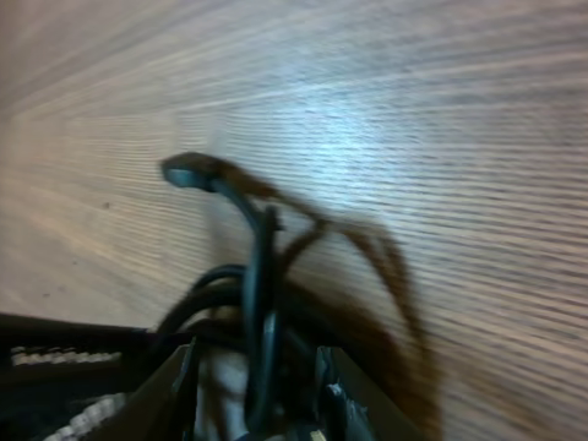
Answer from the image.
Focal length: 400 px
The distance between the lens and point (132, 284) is 0.234 meters.
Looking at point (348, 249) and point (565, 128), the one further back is point (348, 249).
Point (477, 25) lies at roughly 0.117 meters from the camera.
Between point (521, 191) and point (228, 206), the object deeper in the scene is point (228, 206).
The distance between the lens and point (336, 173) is 0.145 meters.
